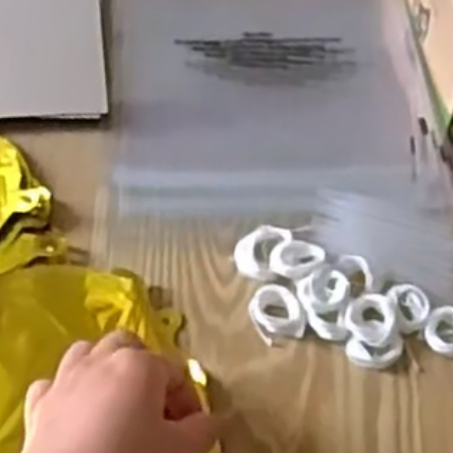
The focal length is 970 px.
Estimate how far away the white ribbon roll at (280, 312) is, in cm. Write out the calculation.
Edges: (273, 283), (273, 342)
Physical size ≈ 3.1 cm
Size in pixels = 342 - 283 = 59 px
Distance = focal length * physical size / size in pixels = 970 * 3.1 / 59 = 51.0 cm
